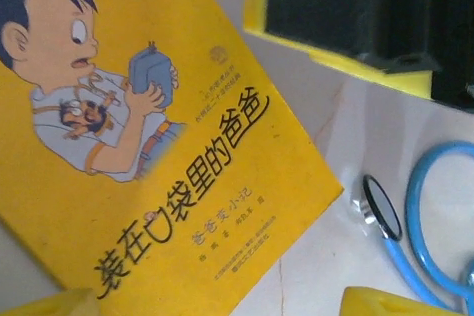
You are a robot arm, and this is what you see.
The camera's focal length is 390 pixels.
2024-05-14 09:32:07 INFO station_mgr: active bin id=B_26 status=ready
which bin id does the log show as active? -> The active bin id in the log is B_26.
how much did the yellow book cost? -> I can't tell what the book cost from the photo.
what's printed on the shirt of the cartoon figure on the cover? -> The shirt has a small cartoon person drawn on its front.
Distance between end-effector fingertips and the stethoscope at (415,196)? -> 23.8 centimeters
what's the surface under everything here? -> A pale, light-coloured tabletop or floor
